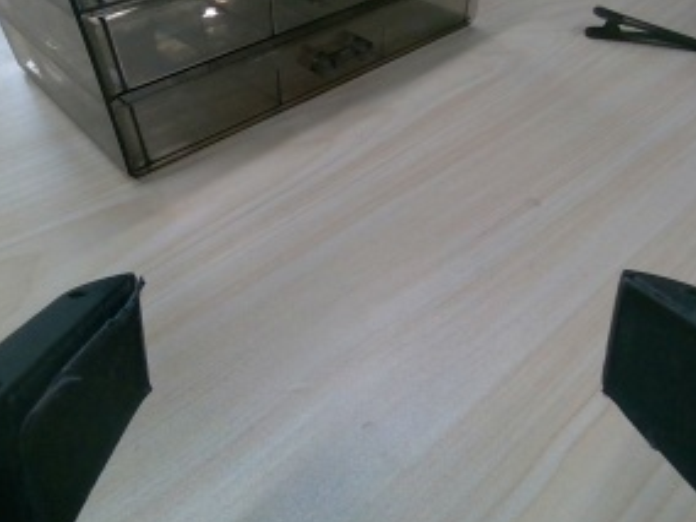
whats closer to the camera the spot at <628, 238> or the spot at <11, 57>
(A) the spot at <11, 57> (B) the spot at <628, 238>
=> B
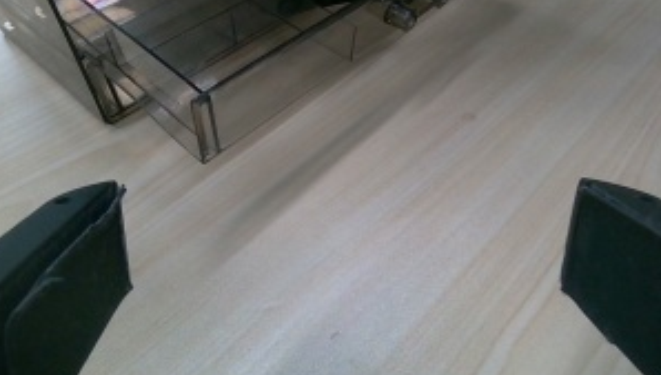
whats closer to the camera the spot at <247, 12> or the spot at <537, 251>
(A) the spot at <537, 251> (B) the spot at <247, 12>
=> A
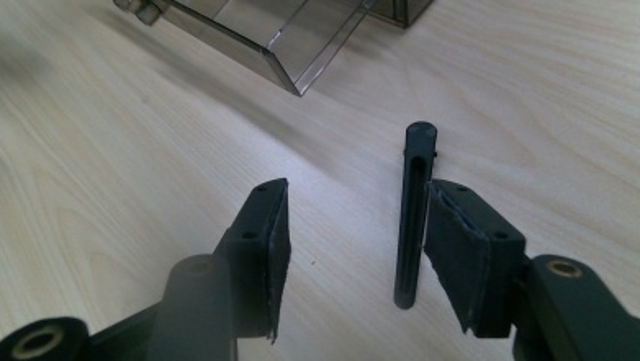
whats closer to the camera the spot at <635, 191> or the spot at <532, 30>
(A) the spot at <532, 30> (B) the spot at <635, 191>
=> B
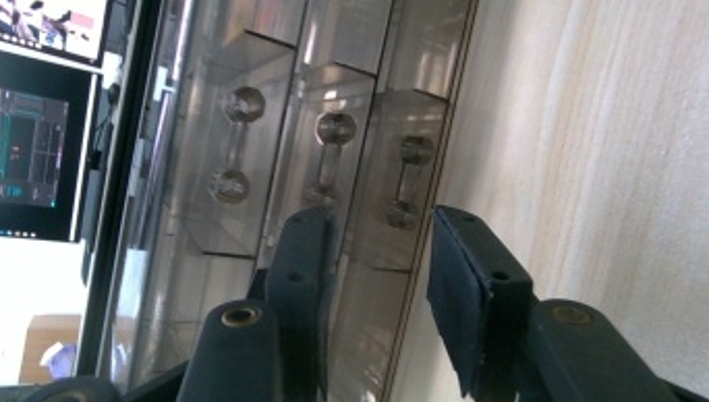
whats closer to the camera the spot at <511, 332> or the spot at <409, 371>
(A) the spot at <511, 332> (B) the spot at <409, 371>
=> A
